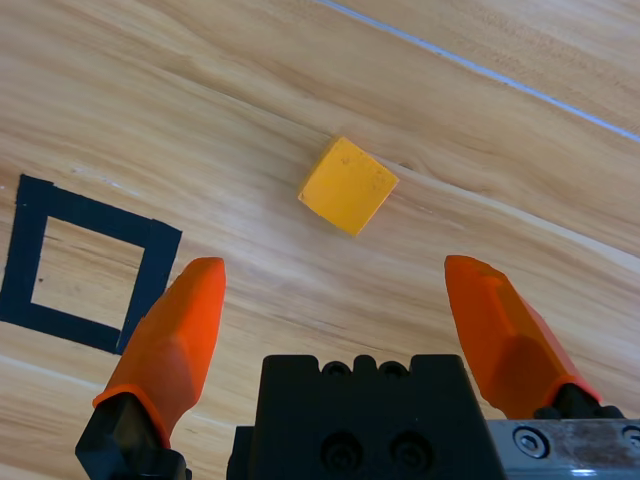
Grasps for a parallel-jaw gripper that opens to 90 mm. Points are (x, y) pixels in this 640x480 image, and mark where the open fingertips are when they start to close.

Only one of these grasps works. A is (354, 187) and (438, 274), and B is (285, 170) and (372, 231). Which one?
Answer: B

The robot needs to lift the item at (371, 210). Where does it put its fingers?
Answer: [[301, 152], [384, 212]]

